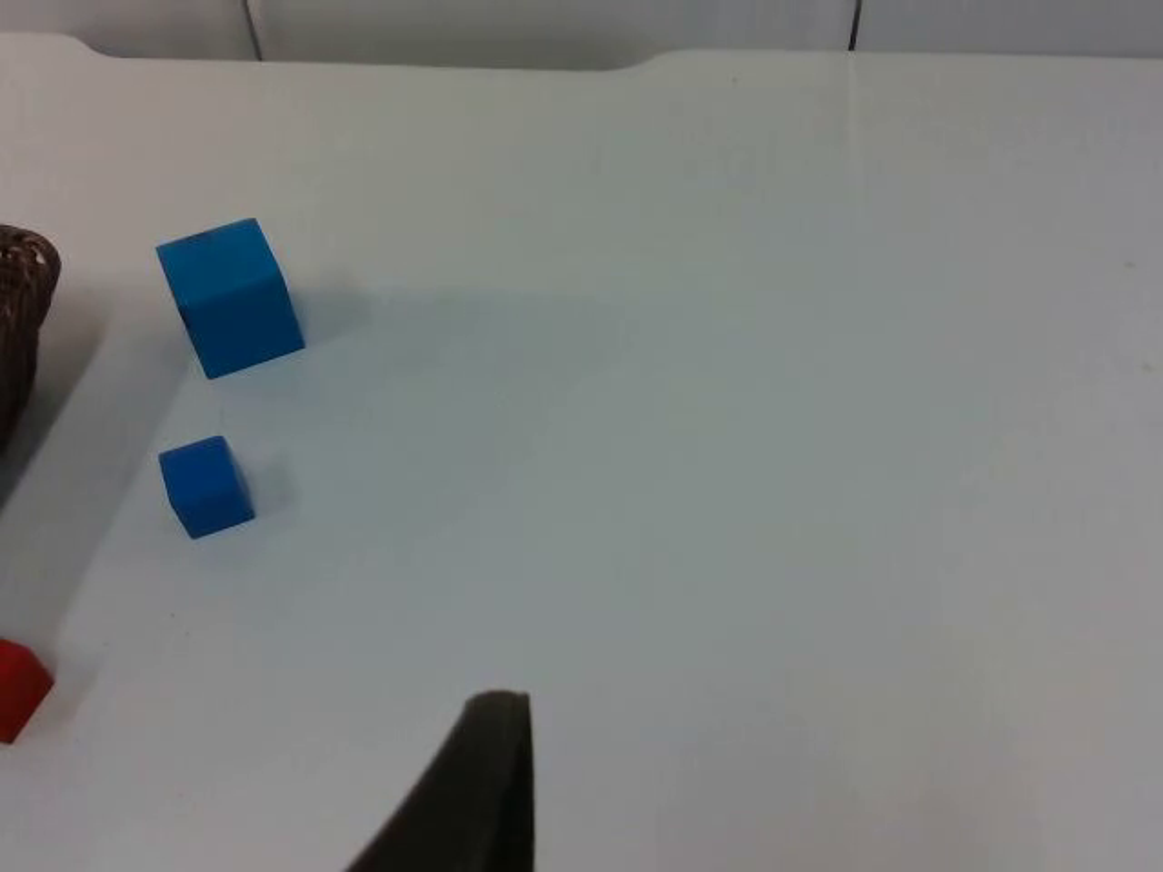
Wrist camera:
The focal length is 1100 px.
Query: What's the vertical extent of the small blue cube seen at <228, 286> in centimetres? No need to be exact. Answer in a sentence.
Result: I'd say 5 cm.
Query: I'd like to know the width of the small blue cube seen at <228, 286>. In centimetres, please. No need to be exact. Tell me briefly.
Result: Close to 5 cm.
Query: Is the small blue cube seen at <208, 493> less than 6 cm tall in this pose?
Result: yes
